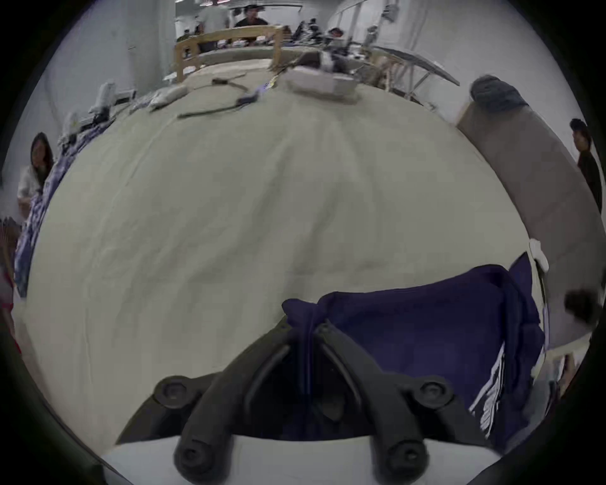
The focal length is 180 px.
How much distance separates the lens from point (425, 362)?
0.121m

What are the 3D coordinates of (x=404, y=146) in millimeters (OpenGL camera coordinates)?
(205, 196, -295)

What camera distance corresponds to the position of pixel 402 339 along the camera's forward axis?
12.9cm

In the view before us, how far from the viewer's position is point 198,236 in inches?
5.84

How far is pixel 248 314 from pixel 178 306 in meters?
0.062

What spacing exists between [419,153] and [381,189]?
20.5cm

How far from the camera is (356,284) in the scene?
153 millimetres

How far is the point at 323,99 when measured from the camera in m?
0.330

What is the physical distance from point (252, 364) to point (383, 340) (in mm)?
114

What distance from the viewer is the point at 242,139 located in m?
0.219

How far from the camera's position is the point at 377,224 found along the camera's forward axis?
0.186 metres

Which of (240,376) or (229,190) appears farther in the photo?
(229,190)

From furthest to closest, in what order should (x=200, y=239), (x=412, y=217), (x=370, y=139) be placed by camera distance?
(x=370, y=139) > (x=412, y=217) > (x=200, y=239)

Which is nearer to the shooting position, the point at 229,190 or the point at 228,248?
the point at 228,248

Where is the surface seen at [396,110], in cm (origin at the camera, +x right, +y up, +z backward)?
(31.1, 44.3, -43.8)

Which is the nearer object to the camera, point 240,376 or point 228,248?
point 240,376

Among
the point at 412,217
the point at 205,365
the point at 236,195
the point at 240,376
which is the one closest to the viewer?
the point at 240,376

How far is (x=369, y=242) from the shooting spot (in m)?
0.175

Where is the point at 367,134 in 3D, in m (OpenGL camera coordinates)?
(0.120, 0.203, -0.283)

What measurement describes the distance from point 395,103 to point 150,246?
32.99 inches

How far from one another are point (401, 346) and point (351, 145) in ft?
0.907

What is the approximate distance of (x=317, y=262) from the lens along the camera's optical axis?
0.513ft

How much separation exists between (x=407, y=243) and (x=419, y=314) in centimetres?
8.0
